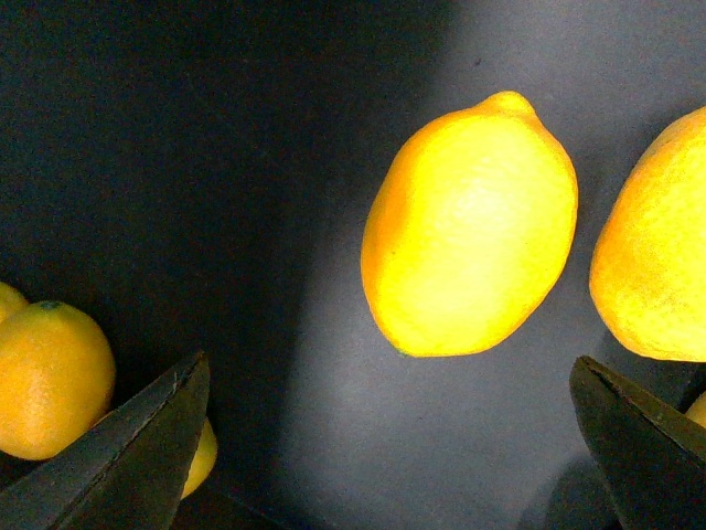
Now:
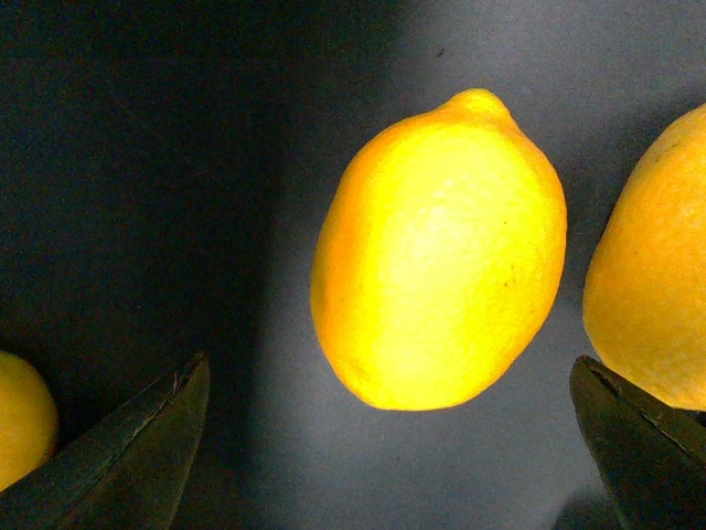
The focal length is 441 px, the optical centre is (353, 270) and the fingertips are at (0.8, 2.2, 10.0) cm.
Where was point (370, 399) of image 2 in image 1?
[403, 346]
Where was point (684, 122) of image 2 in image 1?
[678, 123]
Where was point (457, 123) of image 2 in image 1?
[492, 116]
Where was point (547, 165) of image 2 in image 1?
[564, 154]
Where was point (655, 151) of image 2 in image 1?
[654, 147]
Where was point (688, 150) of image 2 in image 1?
[677, 145]
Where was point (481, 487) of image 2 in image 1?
[493, 447]
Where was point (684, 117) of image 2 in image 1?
[679, 120]
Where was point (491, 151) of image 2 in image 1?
[518, 139]
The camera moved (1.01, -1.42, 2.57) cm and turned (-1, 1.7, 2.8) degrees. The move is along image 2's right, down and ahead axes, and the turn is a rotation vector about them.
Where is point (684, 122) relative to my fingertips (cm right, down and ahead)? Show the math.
In image 1: (678, 123)
Lens distortion: small
Without the rotation = (678, 123) rotated by (1, -1.7, -2.8) degrees = (653, 102)
Parallax in x = 653 - 684 = -31 px
Pixels from centre = 653 - 353 = 300 px
Depth = (focal length * move right - pixels from centre * move ahead) / parallax = (441 * 1.01 - 300 * 2.57) / (-31) = (445.41 - 771) / (-31) = -325.59 / (-31) = 10.5 cm
Right of the camera = (x - centre x) * depth / focal length = (684 - 353) * 10.5 / 441 = 7.9 cm
Down from the camera = (y - centre y) * depth / focal length = (122 - 270) * 10.5 / 441 = -3.5 cm
From the fingertips = (right, down, depth) - fingertips = (7.9, -3.5, 10.5) - (0.8, 2.2, 10.0) = (7.1, -5.7, 0.5) cm
Between the fingers? no
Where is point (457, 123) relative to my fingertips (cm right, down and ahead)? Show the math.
In image 1: (492, 116)
Lens distortion: small
Without the rotation = (492, 116) rotated by (1, -1.7, -2.8) degrees = (471, 102)
Parallax in y = 102 - 123 = -21 px
Pixels from centre = 102 - 270 = -168 px
Depth = (focal length * move down - pixels from centre * move ahead) / parallax = (441 * (-1.42) - (-168) * 2.57) / (-21) = (-626.22 - (-431.76)) / (-21) = -194.46 / (-21) = 9.3 cm
Right of the camera = (x - centre x) * depth / focal length = (457 - 353) * 9.3 / 441 = 2.2 cm
Down from the camera = (y - centre y) * depth / focal length = (123 - 270) * 9.3 / 441 = -3.1 cm
From the fingertips = (right, down, depth) - fingertips = (2.2, -3.1, 9.3) - (0.8, 2.2, 10.0) = (1.4, -5.3, -0.7) cm
Between the fingers? no
